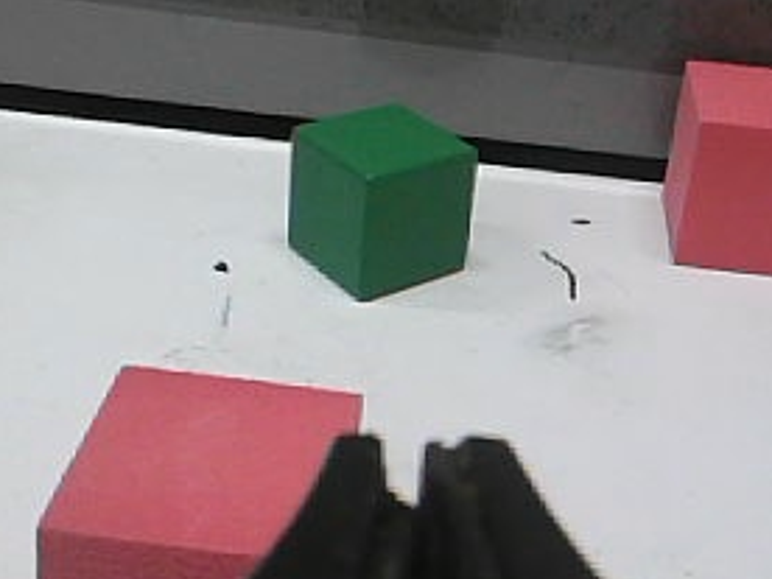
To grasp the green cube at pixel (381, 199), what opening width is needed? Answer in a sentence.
It's about 6.7 centimeters across.
